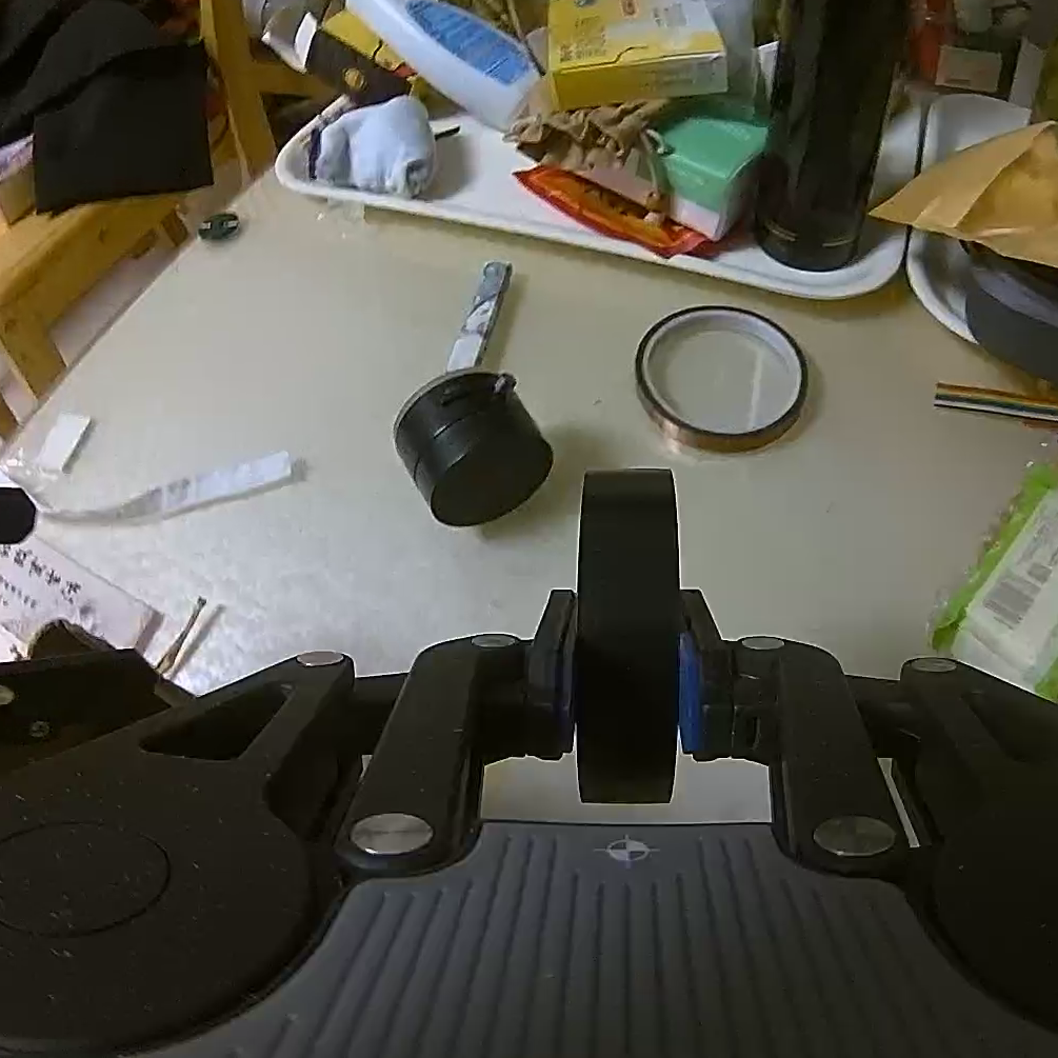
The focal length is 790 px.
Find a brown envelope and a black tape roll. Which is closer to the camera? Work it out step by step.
Brown envelope: pixel (1053, 195), depth ~ 32.7 cm
Black tape roll: pixel (625, 537), depth ~ 13.0 cm
Comparison: 13.0 < 32.7
Closer: black tape roll
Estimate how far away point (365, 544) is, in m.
0.336
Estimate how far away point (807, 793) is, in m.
0.063
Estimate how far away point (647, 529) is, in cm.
13.1
